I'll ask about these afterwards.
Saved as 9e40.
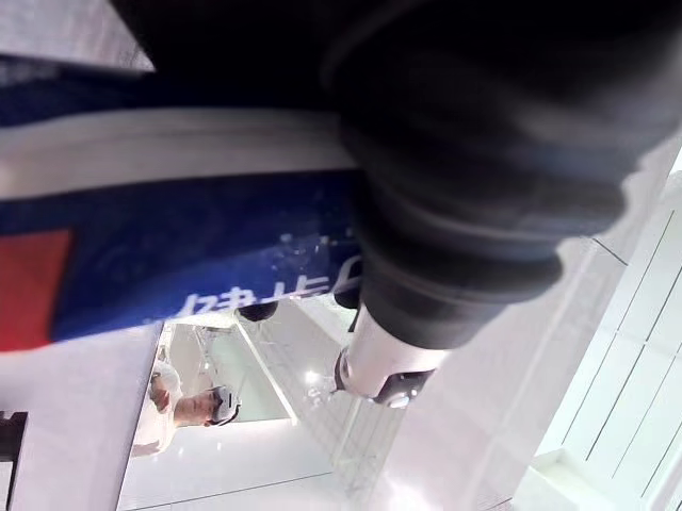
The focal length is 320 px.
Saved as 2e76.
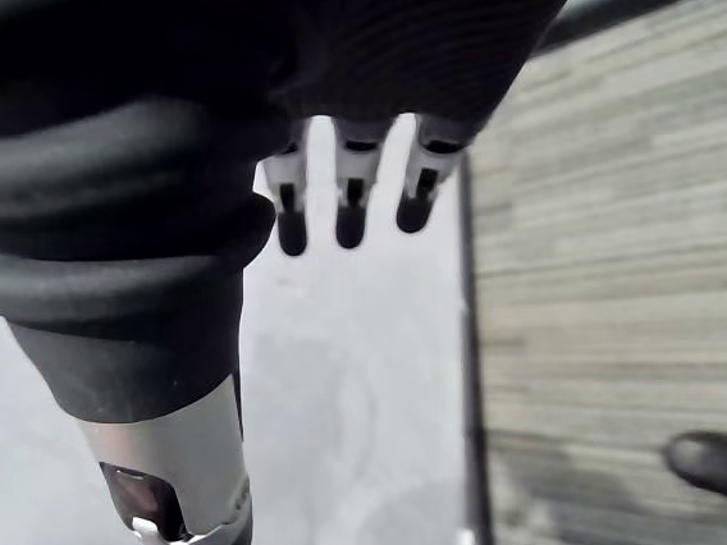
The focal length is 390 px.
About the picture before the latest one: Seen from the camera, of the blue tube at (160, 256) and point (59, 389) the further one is point (59, 389).
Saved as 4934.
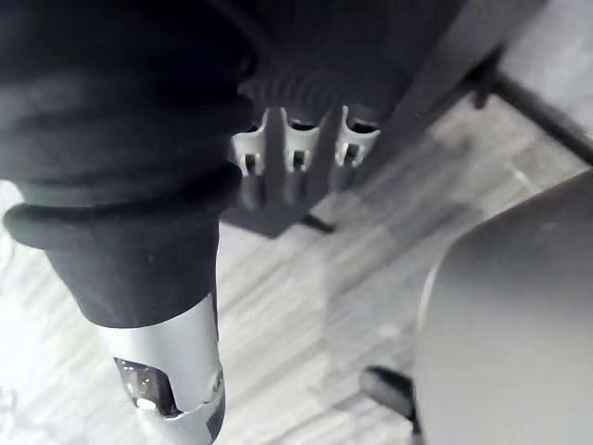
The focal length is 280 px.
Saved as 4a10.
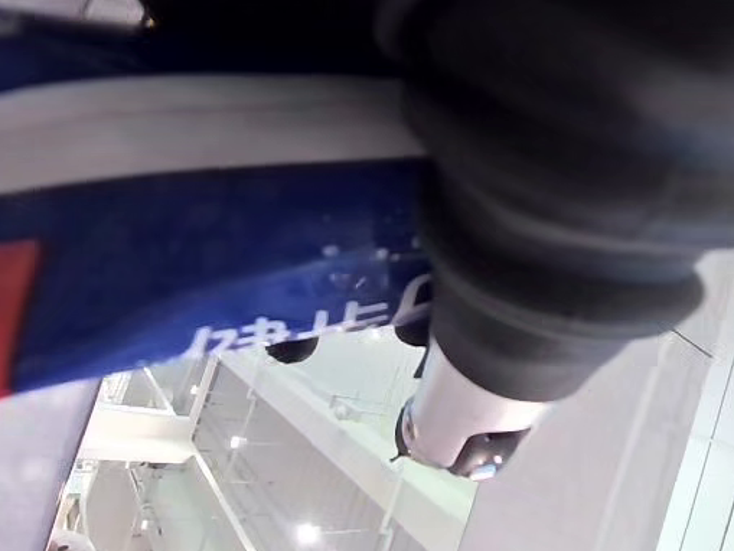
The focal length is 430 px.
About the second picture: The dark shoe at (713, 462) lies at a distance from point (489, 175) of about 50.1 cm.
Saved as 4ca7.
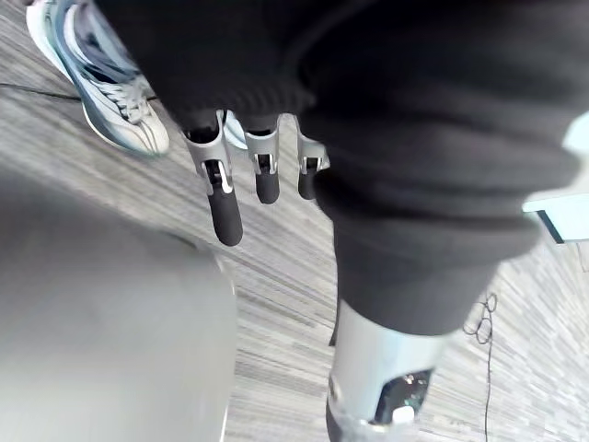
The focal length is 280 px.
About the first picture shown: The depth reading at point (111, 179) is 6.2 cm.
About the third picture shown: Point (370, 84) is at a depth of 7.6 cm.
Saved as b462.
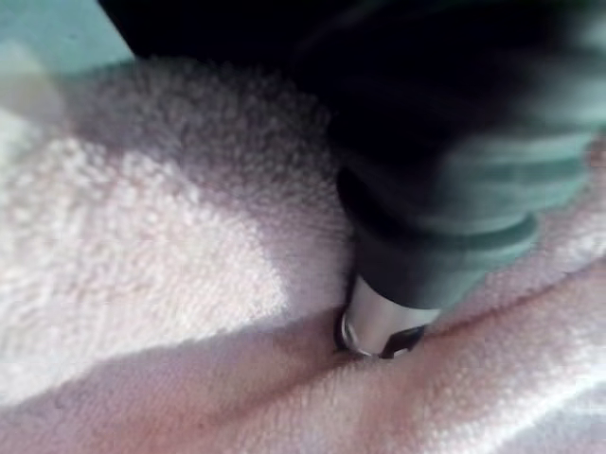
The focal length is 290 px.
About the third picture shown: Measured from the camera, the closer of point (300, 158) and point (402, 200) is point (300, 158).
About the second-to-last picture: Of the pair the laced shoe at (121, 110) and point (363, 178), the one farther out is the laced shoe at (121, 110).
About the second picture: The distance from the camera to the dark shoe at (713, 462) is 44.8 cm.
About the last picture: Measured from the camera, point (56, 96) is 8.7 cm away.
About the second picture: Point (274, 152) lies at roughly 6.3 cm from the camera.
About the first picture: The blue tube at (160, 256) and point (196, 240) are 0.9 cm apart.
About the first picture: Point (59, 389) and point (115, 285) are 45.3 cm apart.
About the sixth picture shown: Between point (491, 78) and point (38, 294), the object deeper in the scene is point (38, 294).
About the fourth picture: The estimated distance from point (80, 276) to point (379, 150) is 5.6 cm.
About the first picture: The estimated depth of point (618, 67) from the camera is 4.3 cm.
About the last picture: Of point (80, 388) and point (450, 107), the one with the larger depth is point (80, 388).
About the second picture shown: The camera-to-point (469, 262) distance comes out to 66.8 cm.
